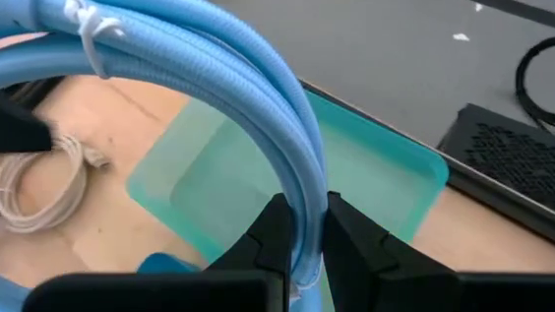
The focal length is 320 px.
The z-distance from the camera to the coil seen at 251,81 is 0.07 m.
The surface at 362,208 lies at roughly 0.33 m from the camera.
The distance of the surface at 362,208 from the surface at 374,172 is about 0.04 m.
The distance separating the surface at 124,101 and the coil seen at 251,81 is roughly 0.42 m.
